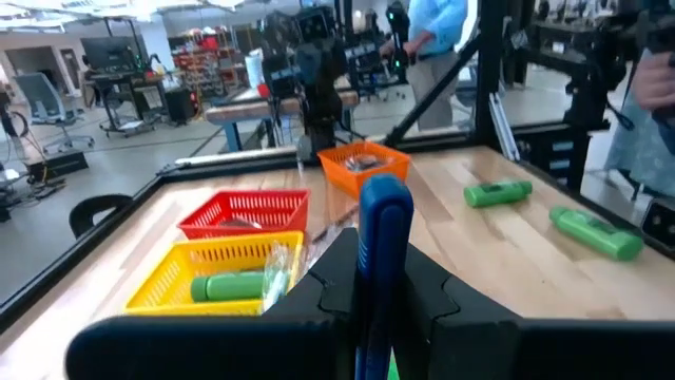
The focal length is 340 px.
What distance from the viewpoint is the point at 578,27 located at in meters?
0.735

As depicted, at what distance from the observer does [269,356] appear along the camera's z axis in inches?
1.38

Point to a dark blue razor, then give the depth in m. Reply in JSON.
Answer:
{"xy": [385, 228], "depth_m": 0.072}

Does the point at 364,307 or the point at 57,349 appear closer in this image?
the point at 364,307

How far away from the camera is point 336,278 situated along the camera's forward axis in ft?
0.238

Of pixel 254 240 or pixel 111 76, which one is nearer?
pixel 254 240

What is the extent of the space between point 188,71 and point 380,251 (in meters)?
4.766

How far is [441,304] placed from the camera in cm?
6.2

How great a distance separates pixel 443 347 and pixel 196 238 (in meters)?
0.451

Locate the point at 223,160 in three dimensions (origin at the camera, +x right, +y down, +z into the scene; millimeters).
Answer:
(-292, -81, 856)

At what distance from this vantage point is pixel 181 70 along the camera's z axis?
4.173 metres

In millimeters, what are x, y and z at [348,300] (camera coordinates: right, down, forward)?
(2, 20, 63)

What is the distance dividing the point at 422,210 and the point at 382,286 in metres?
0.484

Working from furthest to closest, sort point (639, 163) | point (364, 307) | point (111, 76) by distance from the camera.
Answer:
1. point (111, 76)
2. point (639, 163)
3. point (364, 307)

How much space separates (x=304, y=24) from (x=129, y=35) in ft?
14.664

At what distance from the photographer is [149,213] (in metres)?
0.656

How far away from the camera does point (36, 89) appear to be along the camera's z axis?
3.820 metres

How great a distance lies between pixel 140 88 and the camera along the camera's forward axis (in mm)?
4210
